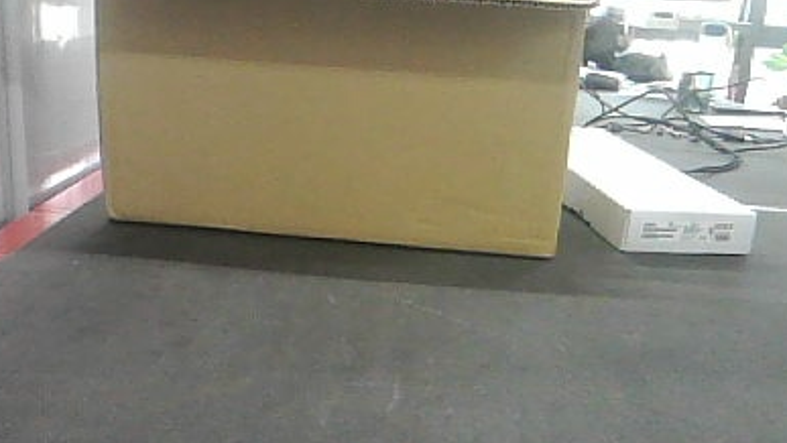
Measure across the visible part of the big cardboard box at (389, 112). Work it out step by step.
Physical size ≈ 44.4 cm
Edge pixels: (99, 89), (571, 128)
Apparent size = √((571 − 99)² + (128 − 89)²) = 474 px
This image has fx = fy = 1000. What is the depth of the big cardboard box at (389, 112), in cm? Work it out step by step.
Depth = focal length × physical size ÷ apparent size = 1000 × 44.4 ÷ 474 = 93.7 cm
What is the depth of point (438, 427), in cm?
59.7
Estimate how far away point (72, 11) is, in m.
1.20
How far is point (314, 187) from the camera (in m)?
0.97
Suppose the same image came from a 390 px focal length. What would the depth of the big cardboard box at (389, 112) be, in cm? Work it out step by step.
Depth = focal length × physical size ÷ apparent size = 390 × 44.4 ÷ 474 = 36.5 cm
